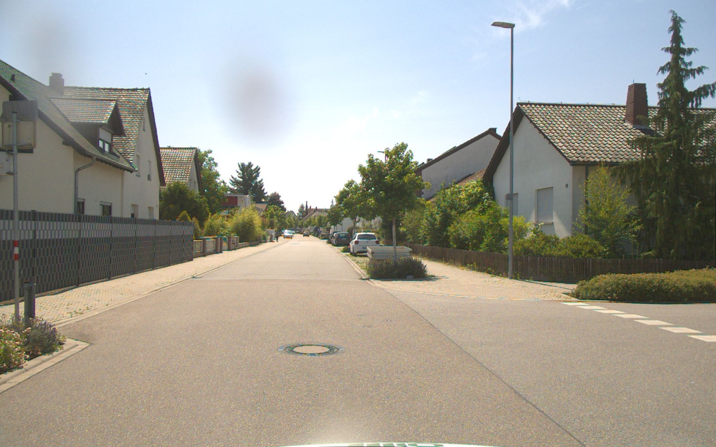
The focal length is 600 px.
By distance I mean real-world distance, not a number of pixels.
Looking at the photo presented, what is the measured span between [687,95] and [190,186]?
42.3m

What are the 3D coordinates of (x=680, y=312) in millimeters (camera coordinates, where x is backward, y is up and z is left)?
(-12359, -1808, -6507)

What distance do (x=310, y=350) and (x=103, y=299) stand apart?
8.70 metres

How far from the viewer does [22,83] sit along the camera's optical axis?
2716cm

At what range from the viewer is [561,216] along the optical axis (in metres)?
22.7

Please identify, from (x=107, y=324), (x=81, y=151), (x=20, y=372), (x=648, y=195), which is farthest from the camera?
(x=81, y=151)

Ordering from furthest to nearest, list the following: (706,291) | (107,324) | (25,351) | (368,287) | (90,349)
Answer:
(368,287)
(706,291)
(107,324)
(90,349)
(25,351)

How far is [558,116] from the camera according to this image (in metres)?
25.6

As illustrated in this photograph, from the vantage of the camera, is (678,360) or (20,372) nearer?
(20,372)

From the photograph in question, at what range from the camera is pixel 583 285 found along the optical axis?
1787cm

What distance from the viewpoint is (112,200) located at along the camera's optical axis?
2890cm

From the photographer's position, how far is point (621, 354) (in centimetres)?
795

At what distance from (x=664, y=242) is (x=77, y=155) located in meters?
21.8

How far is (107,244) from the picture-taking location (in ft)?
60.2

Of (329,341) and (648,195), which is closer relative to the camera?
(329,341)

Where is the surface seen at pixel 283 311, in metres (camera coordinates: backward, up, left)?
(-11.60, -1.69, 1.54)

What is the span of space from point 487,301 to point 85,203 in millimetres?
18384

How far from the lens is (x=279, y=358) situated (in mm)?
7417

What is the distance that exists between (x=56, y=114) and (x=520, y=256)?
20.6 metres

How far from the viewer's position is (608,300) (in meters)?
14.4

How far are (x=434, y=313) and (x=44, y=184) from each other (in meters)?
18.2

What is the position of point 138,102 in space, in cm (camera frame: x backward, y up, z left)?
(-3440, 641, 1290)

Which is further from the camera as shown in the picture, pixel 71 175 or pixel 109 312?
pixel 71 175
